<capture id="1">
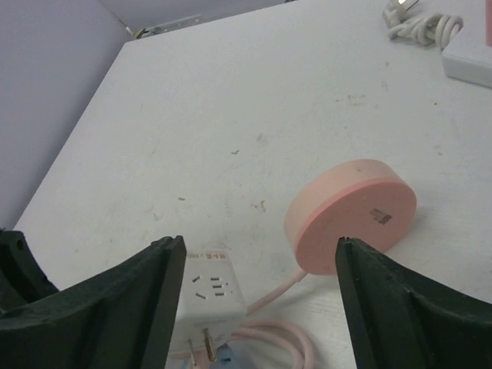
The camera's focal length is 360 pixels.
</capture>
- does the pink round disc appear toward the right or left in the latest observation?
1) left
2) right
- 2
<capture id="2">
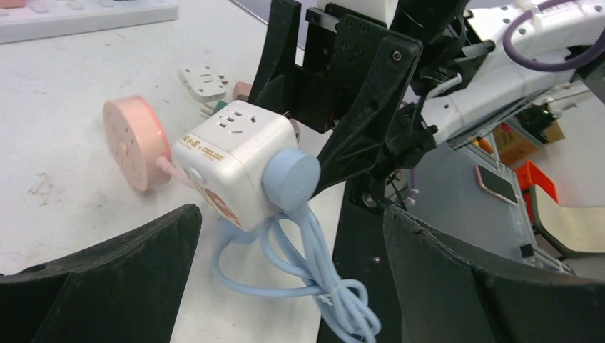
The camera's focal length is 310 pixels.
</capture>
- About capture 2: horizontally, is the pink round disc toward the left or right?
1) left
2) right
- 1
